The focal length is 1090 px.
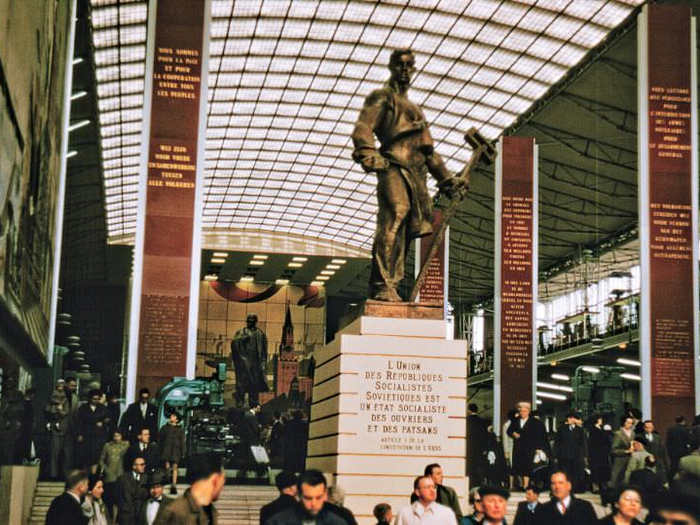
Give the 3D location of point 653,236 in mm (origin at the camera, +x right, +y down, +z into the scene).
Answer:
(5784, -501, 20758)

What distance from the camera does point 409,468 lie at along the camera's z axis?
12.3 metres

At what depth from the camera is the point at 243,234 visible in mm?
61804

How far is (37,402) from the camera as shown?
3336cm

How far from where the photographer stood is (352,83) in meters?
43.2

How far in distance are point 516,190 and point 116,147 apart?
2343 centimetres

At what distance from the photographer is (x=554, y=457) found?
19.1 meters

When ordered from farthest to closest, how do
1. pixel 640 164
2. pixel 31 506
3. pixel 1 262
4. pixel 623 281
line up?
pixel 623 281, pixel 640 164, pixel 31 506, pixel 1 262

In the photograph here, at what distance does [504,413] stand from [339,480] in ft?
48.2

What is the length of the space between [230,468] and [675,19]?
12.6 meters

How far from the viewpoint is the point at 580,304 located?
60674mm

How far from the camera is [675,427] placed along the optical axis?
16.9m

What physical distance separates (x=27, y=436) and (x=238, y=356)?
4.83 meters

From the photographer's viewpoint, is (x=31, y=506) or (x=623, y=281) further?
(x=623, y=281)

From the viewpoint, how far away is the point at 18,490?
51.8ft

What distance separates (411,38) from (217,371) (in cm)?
2066

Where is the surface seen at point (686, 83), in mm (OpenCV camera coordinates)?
(6651, -3537, 21525)

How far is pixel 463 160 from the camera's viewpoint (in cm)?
4966

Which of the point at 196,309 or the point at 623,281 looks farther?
the point at 623,281

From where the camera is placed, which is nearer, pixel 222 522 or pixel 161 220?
pixel 222 522

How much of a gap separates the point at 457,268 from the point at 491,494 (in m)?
56.0

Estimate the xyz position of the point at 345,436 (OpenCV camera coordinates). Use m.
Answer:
(-0.05, 1.96, 12.27)

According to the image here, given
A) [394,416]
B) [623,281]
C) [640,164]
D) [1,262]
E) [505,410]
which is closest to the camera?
[394,416]
